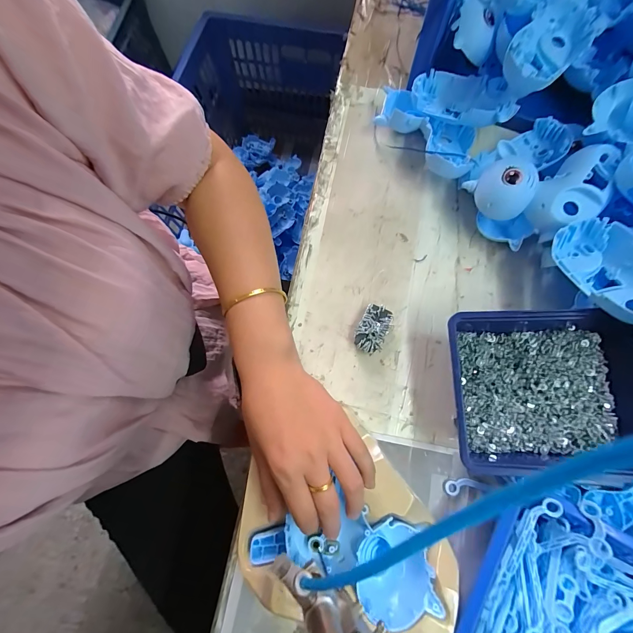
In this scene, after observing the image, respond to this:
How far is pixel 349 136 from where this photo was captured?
16.93 inches

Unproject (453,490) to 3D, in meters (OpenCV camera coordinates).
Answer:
(0.135, 0.172, 0.306)

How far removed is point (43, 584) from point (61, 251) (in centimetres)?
119.8

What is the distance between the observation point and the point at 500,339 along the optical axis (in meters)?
0.318

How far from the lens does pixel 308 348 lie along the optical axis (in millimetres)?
348

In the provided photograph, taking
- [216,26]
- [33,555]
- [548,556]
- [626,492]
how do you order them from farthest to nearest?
[216,26], [33,555], [626,492], [548,556]

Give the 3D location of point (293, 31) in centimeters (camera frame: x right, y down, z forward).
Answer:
(-6.8, -86.2, 93.1)

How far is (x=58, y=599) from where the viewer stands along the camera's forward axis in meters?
0.844

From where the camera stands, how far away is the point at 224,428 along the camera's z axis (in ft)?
1.368

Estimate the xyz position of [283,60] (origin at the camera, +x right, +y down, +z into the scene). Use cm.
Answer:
(-11.1, -87.4, 105.0)

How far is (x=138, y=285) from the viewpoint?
20.7 cm

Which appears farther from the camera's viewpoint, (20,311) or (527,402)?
(527,402)

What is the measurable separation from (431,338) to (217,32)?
1250mm

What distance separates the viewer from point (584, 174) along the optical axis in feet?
1.055

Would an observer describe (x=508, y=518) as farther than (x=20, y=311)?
Yes

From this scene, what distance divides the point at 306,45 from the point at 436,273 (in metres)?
0.988

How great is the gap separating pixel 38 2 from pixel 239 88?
129.5 cm

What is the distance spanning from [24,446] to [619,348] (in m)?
0.458

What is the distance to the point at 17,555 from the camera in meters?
0.863

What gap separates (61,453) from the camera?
18.8 cm

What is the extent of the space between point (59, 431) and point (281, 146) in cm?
137.3

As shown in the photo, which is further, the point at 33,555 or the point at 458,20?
the point at 33,555

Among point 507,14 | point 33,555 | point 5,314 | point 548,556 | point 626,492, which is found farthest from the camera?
point 33,555
